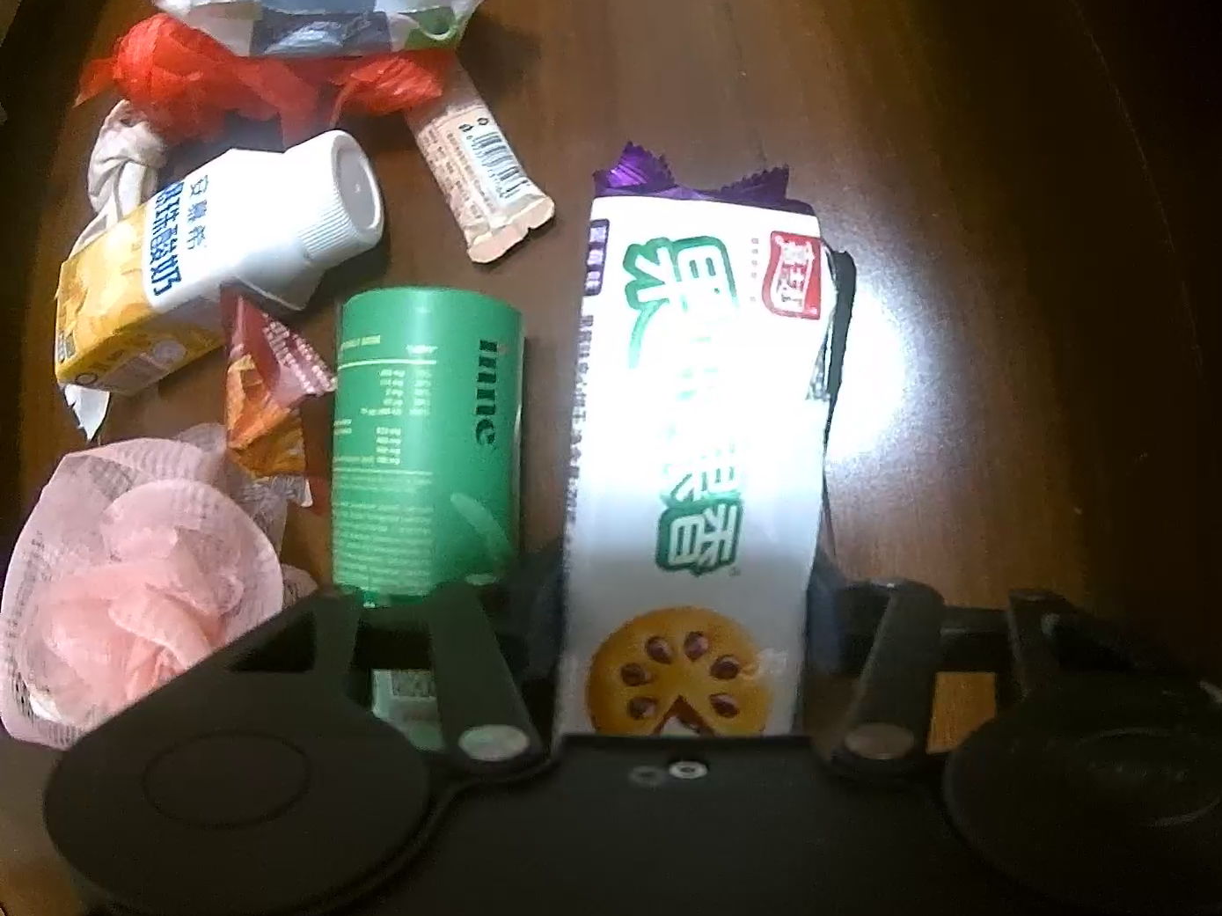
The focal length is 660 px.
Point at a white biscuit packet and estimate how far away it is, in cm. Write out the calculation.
Location: (700, 436)
Endpoints: (571, 455), (823, 472)
Apparent size = √((823 - 571)² + (472 - 455)²) = 253 px
True size ≈ 4.5 cm
Depth = focal length · true size / apparent size = 660 · 4.5 / 253 = 11.7 cm
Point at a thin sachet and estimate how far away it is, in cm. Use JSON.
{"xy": [480, 181], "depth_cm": 17.3}
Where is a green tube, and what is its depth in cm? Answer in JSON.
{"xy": [423, 436], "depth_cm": 13.1}
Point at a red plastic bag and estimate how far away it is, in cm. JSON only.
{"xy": [221, 80], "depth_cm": 13.9}
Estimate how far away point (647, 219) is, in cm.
11.8
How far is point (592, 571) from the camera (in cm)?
11.1
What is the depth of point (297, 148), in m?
0.151
